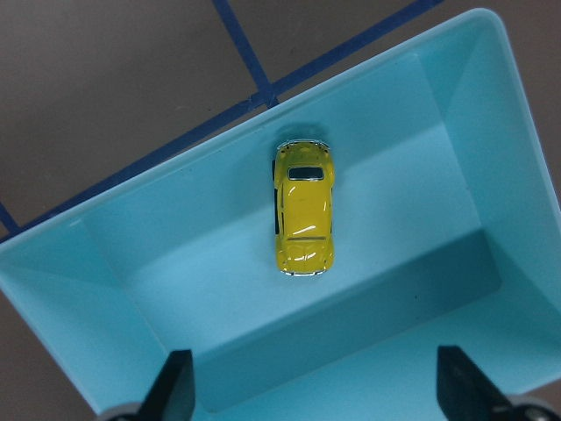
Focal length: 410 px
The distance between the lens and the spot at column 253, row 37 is 30.3 cm.
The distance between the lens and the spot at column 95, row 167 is 32.7 cm.
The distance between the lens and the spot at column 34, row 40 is 30.2 cm.
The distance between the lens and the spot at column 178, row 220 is 33.6 cm.
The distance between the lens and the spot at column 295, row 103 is 21.7 cm.
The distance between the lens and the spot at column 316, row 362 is 37.3 cm.
